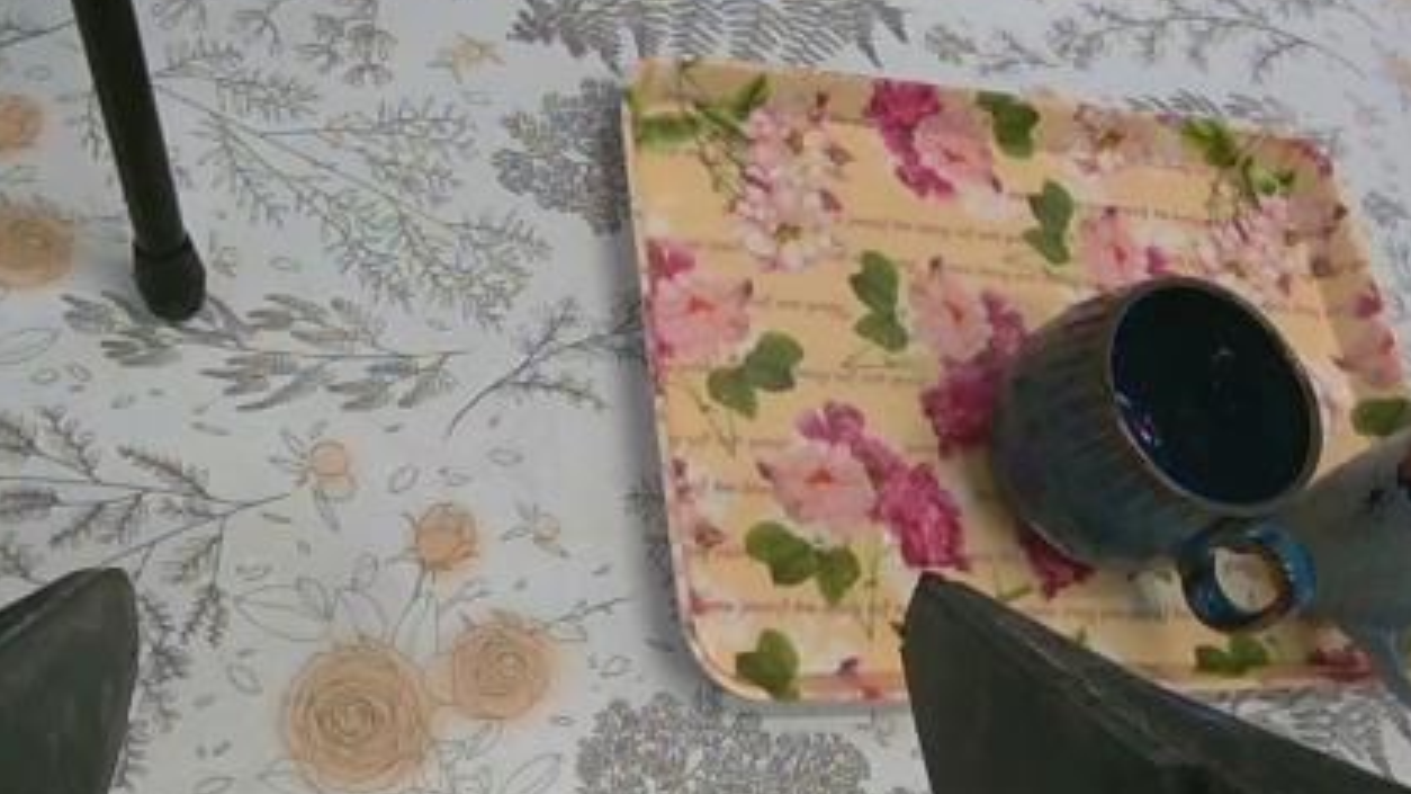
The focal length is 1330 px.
> If only the left half of the picture were blacked out, would the grey-blue cup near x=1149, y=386 be mostly blacked out too?
No
> Which direction, left or right, would you tug the grey-blue cup to get it nearer the middle of the image?
Left
